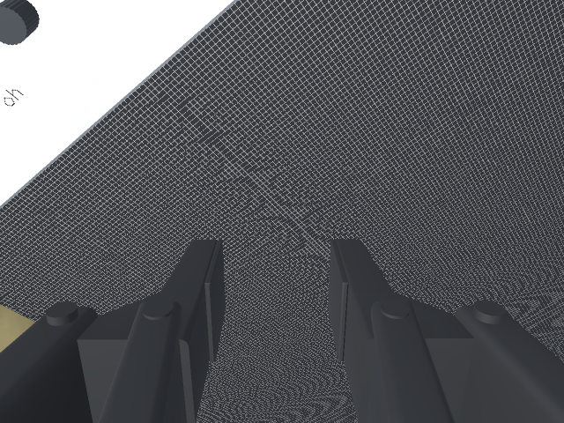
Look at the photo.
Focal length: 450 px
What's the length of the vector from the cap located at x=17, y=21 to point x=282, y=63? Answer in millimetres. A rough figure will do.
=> 771 mm
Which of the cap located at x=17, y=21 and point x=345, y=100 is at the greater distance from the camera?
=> point x=345, y=100
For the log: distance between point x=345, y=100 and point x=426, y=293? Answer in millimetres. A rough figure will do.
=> 775 mm
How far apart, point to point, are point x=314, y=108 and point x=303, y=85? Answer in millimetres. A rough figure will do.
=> 62 mm
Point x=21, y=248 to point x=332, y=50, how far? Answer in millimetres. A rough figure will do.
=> 918 mm
